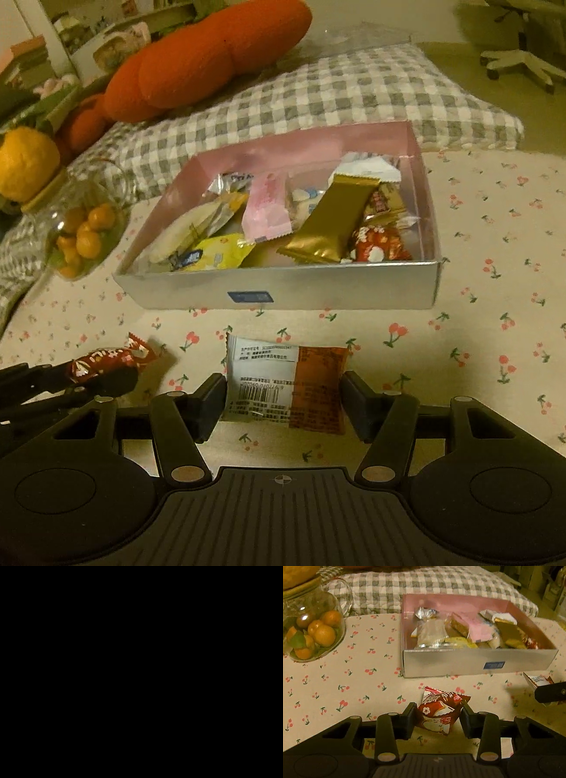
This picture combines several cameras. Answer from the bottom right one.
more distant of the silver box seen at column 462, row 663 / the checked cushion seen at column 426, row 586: The checked cushion
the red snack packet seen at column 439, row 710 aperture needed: 3.1 cm
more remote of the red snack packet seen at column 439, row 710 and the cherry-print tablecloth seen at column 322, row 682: The cherry-print tablecloth
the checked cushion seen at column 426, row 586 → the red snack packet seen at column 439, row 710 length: 32.2 cm
